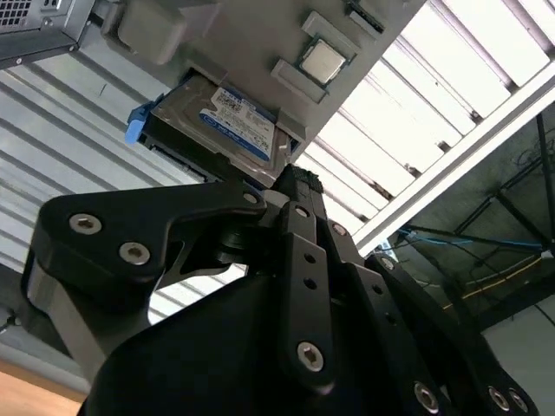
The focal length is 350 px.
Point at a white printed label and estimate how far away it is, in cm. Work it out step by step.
Location: (236, 119)
Edge pixels: (213, 103), (272, 142)
Size in the image = sqrt((272 - 213)^2 + (142 - 103)^2) = 71 px
Actual size ≈ 5.5 cm
Depth = focal length * actual size / size in the image = 350 * 5.5 / 71 = 27.1 cm
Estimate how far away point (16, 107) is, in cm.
36.3
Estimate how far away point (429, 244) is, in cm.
140.7
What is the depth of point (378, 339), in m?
0.075
